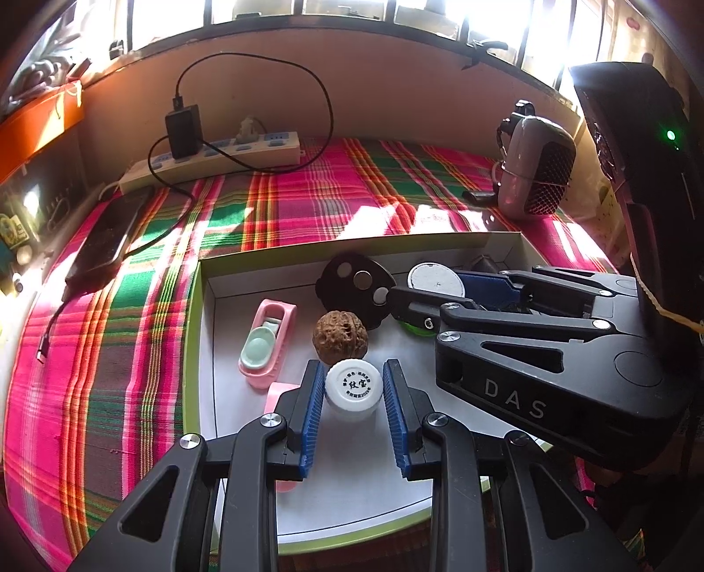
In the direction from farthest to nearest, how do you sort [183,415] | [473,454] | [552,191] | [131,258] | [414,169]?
[414,169]
[552,191]
[131,258]
[183,415]
[473,454]

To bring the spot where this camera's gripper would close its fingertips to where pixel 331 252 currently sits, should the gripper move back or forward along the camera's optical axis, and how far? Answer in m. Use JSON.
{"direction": "forward", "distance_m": 0.028}

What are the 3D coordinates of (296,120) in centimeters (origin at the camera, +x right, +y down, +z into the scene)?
(-8.7, -28.0, 35.2)

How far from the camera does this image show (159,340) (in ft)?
0.451

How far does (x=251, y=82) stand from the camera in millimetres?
286

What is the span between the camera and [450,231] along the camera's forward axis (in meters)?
0.239

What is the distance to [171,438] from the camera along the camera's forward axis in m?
0.104

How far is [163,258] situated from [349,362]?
17.6cm

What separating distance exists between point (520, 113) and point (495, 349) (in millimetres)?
320

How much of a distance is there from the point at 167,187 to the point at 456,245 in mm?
330

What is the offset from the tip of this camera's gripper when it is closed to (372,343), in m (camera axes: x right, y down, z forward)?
(0.012, -0.009, 0.022)

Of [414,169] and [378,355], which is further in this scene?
[414,169]

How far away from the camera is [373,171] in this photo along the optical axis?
308 mm

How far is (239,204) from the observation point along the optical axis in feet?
0.761

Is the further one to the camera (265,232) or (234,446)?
(265,232)

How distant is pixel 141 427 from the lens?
0.103m

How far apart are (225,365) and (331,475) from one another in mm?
80

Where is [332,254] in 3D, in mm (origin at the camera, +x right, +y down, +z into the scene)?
(-12, -26, 159)

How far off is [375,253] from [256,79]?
0.353m

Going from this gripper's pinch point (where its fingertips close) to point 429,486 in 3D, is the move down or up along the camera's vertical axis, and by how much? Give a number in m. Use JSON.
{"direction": "down", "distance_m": 0.055}

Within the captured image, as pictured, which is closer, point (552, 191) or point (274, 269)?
point (274, 269)

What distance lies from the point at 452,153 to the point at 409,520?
50.4 centimetres

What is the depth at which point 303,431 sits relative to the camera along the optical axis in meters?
0.075

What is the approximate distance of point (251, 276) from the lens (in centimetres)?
15.4

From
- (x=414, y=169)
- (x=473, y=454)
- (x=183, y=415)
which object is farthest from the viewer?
(x=414, y=169)

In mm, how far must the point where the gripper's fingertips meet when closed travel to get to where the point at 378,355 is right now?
24

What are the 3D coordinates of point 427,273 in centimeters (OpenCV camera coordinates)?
(4.3, -1.5, 14.9)
